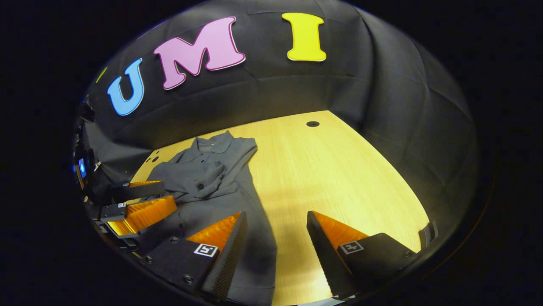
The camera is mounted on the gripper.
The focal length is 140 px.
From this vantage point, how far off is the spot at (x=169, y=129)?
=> 21.8 inches
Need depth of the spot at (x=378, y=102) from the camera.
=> 17.2 inches
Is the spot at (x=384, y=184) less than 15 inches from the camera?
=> yes
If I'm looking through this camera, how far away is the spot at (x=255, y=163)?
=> 15.2 inches
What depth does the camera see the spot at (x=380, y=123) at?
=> 18.4 inches
